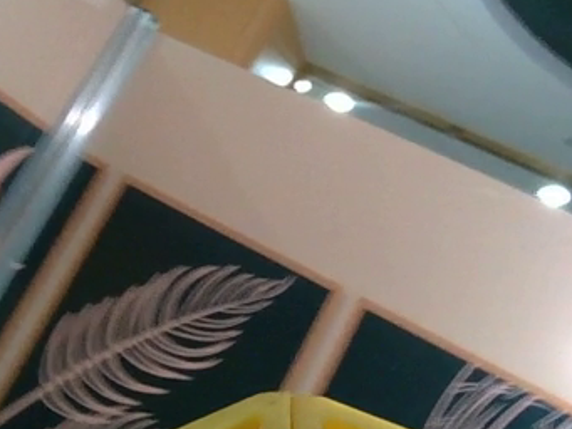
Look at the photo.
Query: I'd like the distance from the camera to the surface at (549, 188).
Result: It's roughly 3.460 meters from the lens.
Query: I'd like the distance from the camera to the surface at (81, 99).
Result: It's roughly 0.872 meters from the lens.
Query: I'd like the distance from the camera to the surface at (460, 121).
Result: It's roughly 3.373 meters from the lens.
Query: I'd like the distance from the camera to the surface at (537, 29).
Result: It's roughly 2.505 meters from the lens.
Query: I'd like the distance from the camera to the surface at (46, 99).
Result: It's roughly 0.831 meters from the lens.
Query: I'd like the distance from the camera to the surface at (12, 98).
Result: It's roughly 0.776 meters from the lens.
